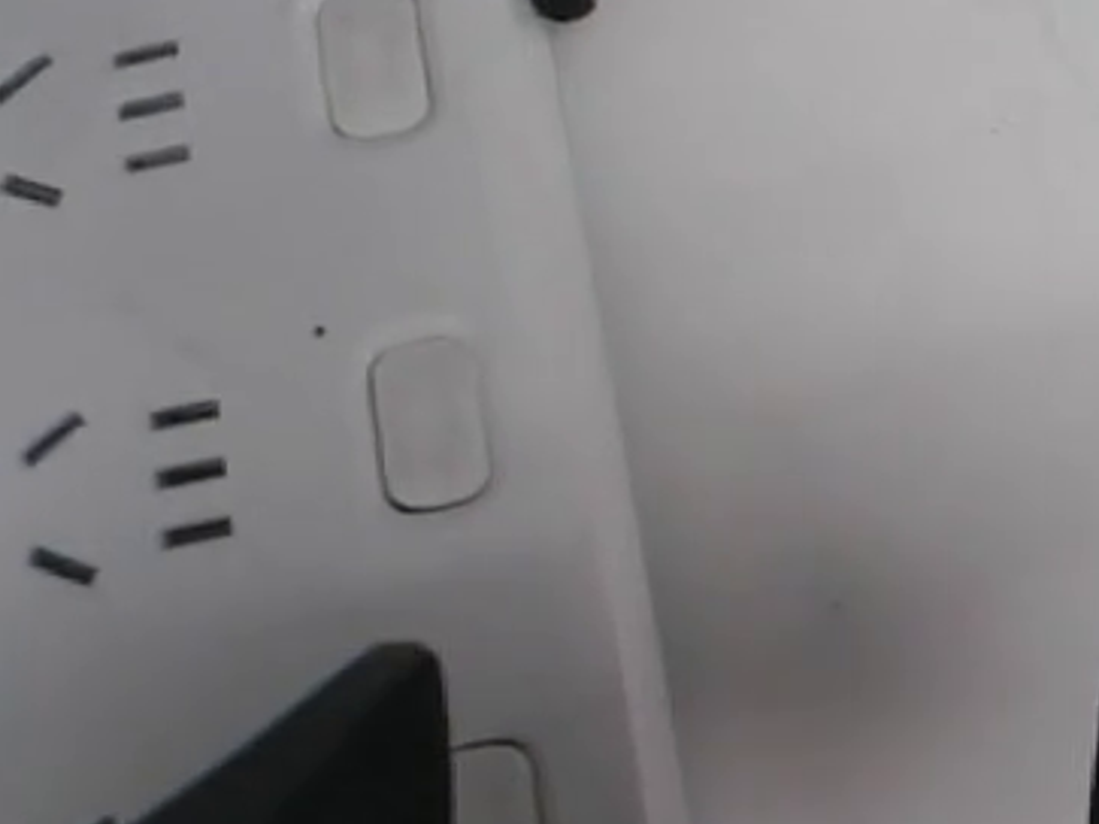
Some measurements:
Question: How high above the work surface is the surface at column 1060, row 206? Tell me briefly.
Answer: Its height is 0.000 m.

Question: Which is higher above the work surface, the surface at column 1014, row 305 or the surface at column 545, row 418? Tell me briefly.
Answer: It's the surface at column 545, row 418.

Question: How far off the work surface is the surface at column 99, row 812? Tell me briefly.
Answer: Its height is 0.026 m.

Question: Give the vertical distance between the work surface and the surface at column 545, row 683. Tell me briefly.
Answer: It's 0.025 m up.

